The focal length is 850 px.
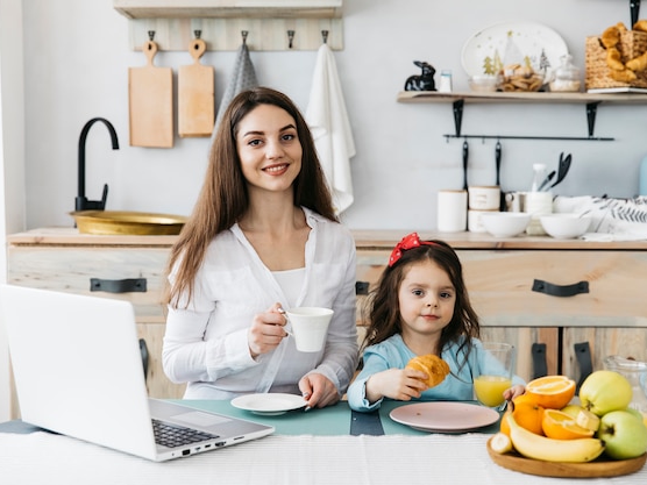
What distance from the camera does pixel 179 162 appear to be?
3305 millimetres

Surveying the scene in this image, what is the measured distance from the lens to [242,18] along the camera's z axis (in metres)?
3.21

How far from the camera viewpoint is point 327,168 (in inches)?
124

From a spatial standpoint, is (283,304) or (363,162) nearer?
(283,304)

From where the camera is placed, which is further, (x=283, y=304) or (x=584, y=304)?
(x=584, y=304)

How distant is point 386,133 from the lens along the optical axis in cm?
329

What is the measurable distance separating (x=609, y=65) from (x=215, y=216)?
70.0 inches

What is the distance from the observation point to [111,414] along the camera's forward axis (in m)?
1.25

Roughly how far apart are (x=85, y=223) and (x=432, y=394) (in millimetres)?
1550

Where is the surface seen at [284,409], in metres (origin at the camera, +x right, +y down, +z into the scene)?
(-0.07, 0.29, 1.46)

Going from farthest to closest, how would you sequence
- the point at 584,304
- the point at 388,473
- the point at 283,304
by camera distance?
the point at 584,304 > the point at 283,304 > the point at 388,473

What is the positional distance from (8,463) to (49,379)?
0.48 ft

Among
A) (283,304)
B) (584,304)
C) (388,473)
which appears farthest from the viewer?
(584,304)

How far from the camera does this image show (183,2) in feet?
9.78

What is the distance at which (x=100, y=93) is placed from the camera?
3287 mm

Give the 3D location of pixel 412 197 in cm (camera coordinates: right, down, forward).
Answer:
(35, -18, 331)

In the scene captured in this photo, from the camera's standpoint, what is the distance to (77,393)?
129 centimetres

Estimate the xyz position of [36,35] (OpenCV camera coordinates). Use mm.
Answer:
(-1094, -790, 3258)

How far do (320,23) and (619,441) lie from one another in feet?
7.79

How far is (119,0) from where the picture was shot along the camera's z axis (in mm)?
2991

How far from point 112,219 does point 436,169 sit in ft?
4.08

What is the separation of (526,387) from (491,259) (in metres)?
1.53
